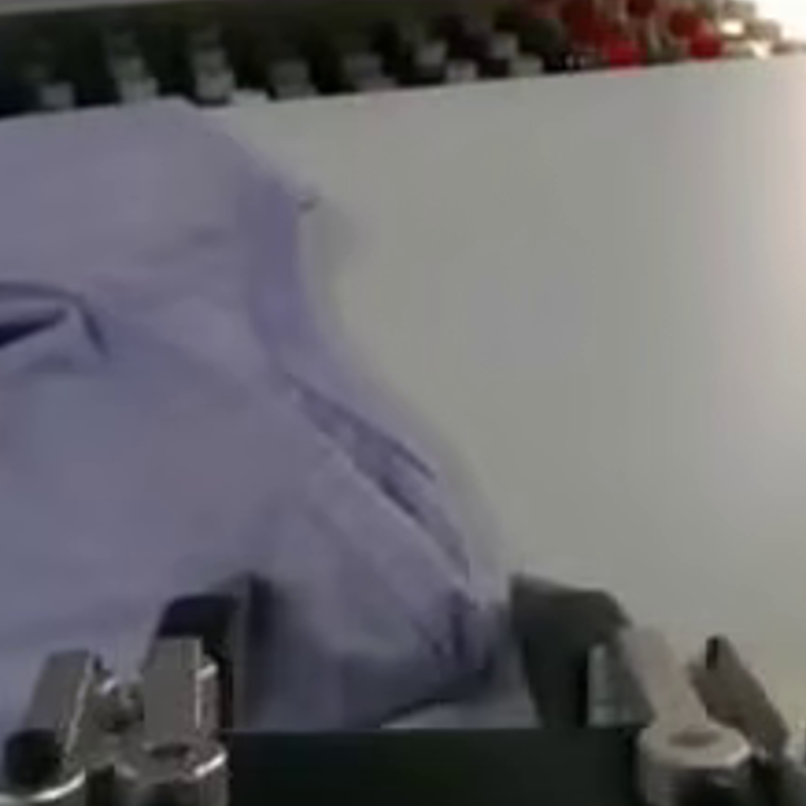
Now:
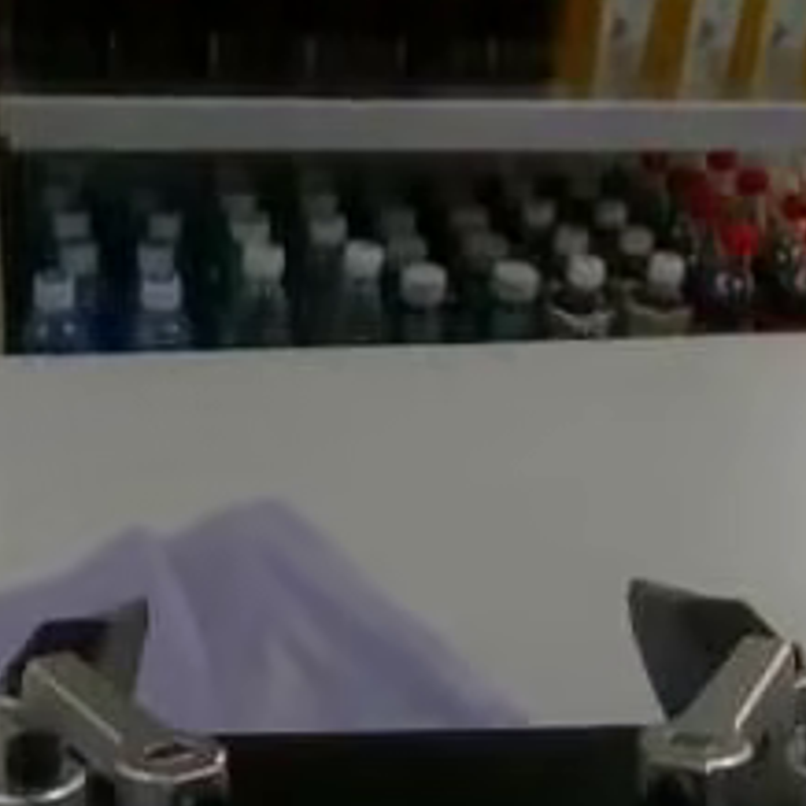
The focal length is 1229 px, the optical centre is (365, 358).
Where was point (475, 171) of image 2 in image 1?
[365, 18]
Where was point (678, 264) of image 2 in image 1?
hidden
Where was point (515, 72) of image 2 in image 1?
out of view
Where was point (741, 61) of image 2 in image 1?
out of view
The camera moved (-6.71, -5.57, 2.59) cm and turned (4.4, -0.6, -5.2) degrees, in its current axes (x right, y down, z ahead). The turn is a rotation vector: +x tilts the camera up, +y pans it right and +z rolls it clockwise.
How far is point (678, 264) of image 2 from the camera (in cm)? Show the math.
Same point in image 1: hidden, so can't triangulate
Depth ≈ 105.5 cm
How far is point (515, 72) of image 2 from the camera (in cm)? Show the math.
Same point in image 1: out of view, so can't triangulate
Depth ≈ 97.6 cm
